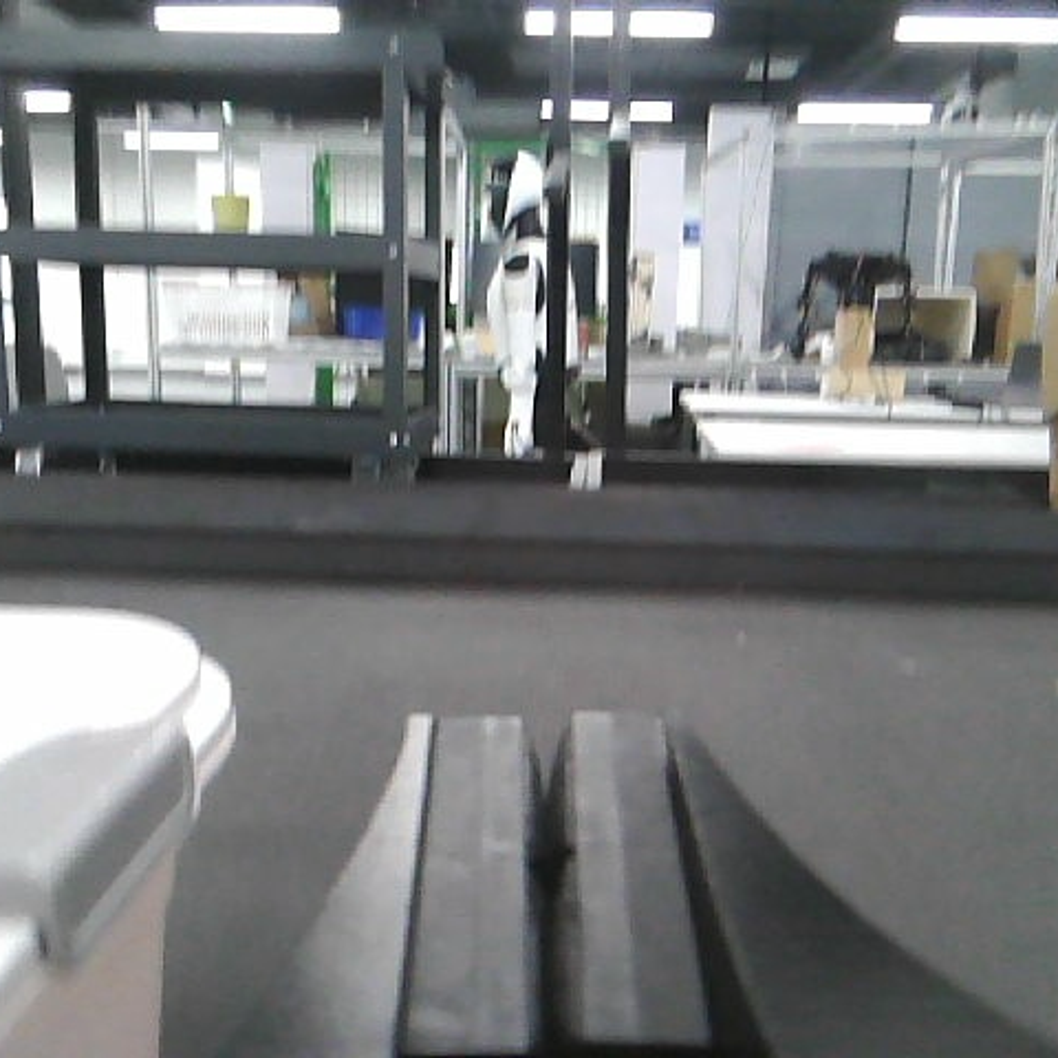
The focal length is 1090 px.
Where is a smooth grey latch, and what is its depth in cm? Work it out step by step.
Position in the image: (54, 838)
Opposite edges: (8, 763), (142, 878)
Span in pixels = sqrt((142 - 8)**2 + (878 - 763)**2) = 177 px
Actual span ~ 3.9 cm
Depth = focal length * actual span / span in pixels = 1090 * 3.9 / 177 = 24.0 cm
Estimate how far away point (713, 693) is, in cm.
70.3
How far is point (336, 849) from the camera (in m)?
0.529
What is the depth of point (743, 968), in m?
0.074
